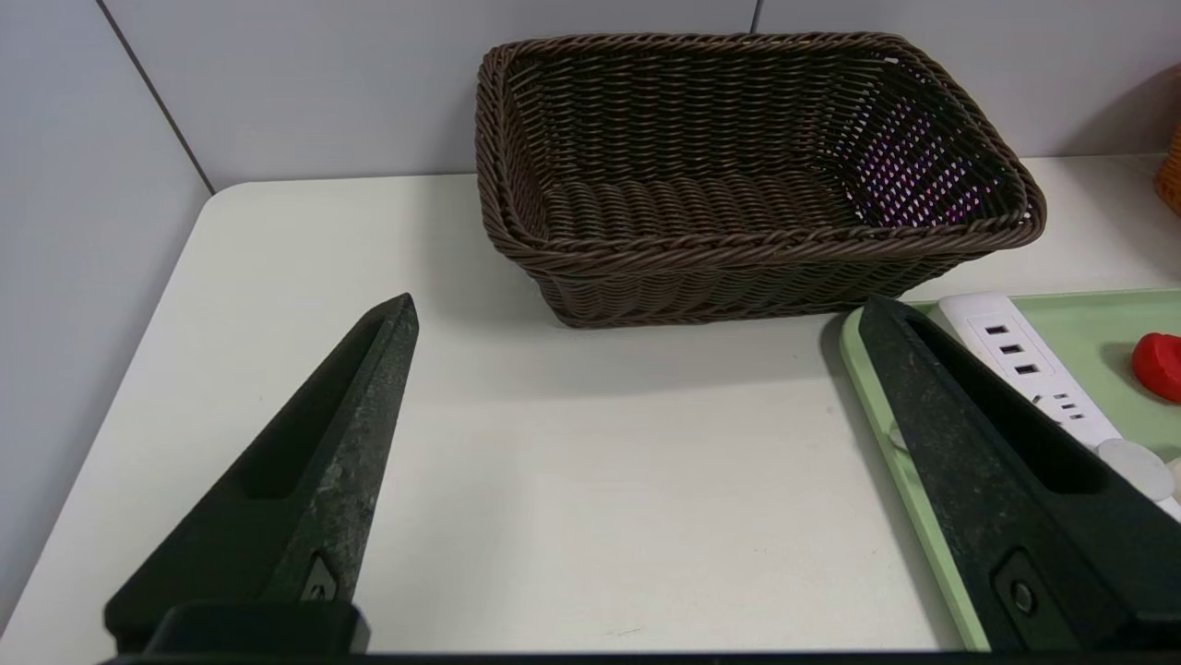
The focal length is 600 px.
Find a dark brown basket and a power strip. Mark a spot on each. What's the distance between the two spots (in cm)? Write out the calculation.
Dark brown basket: pixel (740, 176), depth ≈ 45.6 cm
Power strip: pixel (982, 317), depth ≈ 34.6 cm
Gap across the image ≈ 15.8 cm
Depth gap = 45.6 - 34.6 = 11.0 cm
Straight-line distance = sqrt(gap across the image^2 + depth gap^2) = sqrt(15.8^2 + 11.0^2) = 19.3 cm
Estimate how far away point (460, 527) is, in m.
0.30
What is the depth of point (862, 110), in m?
0.43
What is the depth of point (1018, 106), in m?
0.46
